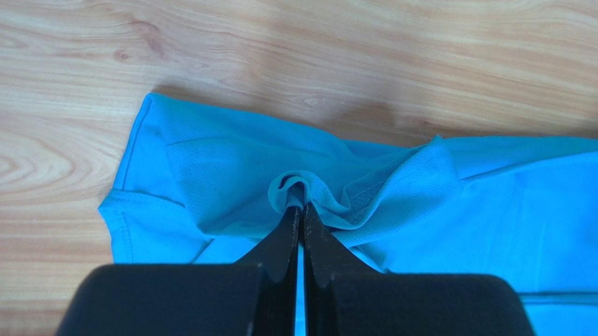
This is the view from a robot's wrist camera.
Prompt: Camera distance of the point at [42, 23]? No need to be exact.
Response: 16 cm

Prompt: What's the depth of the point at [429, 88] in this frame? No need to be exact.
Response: 21 cm

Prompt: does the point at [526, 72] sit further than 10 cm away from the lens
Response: yes

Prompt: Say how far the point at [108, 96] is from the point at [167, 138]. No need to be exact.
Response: 4 cm

